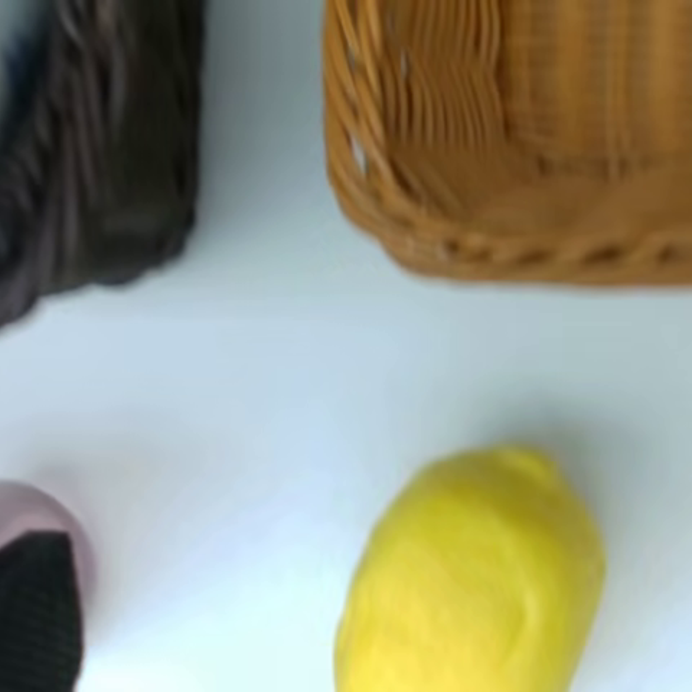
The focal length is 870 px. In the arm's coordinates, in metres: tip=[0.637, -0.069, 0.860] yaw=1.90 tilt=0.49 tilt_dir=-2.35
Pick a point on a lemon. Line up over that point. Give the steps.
Lemon: at (473, 577)
Going straight down, the gripper lands at: (498, 501)
Gap right in the image ≈ -0.004 m
Gap up in the image ≈ -0.015 m
Image right, in the arm's axes = (cos(yaw), sin(yaw)) = (cos(1.90), sin(1.90)) = (-0.323, 0.946)
Image up, in the arm's axes = (-sin(yaw), cos(yaw)) = (-0.946, -0.323)
Move = gap right × image right + gap up × image up = -0.004 × (-0.323, 0.946) + (-0.015) × (-0.946, -0.323) = (0.015, 0.001) m
New position = tip + move = (0.637, -0.069) + (0.015, 0.001) = (0.652, -0.068) m
Length of the move = √(0.015² + 0.001²) = 0.015 m
Already lined up (within 0.02 m)? 0.015 < 0.02, so yes
